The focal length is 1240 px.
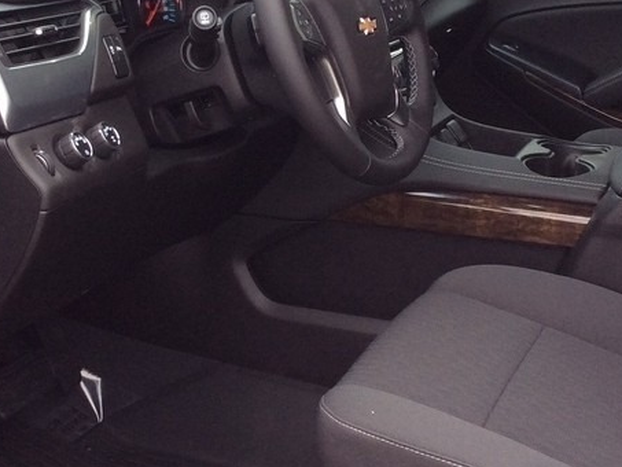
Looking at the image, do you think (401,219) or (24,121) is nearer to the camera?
(24,121)

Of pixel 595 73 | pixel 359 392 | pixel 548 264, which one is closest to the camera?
pixel 359 392

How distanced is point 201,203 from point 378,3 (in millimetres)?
445

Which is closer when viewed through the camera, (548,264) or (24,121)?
(24,121)

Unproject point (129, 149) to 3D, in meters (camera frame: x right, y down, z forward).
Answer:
(-0.26, -0.12, 1.75)

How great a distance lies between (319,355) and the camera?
228 cm

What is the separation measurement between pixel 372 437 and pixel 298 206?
2.90ft

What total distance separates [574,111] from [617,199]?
1065 millimetres

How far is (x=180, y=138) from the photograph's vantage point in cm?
192

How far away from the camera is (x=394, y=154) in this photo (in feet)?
6.07

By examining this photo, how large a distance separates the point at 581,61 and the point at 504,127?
25 centimetres

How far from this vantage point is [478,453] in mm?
1392

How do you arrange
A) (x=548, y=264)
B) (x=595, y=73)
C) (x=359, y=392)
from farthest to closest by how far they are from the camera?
1. (x=595, y=73)
2. (x=548, y=264)
3. (x=359, y=392)

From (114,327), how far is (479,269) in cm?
82

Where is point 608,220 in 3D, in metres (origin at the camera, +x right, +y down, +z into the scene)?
(0.49, -0.02, 2.06)

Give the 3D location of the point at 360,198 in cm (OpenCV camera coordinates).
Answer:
(9, -6, 220)

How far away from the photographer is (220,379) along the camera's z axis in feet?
7.65

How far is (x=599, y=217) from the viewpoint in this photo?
81.6 inches

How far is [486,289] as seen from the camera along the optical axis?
6.04ft

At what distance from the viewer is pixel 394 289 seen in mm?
2242

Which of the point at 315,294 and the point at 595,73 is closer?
the point at 315,294

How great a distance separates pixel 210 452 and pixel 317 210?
466 mm

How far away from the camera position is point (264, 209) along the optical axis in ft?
7.45
